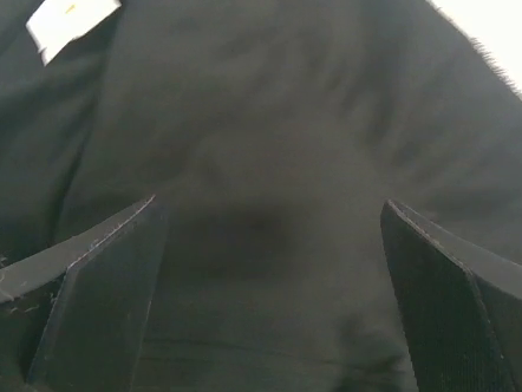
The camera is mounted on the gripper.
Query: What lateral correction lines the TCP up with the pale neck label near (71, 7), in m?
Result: Left 0.075m.
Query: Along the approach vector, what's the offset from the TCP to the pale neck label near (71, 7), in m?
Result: 0.069m.
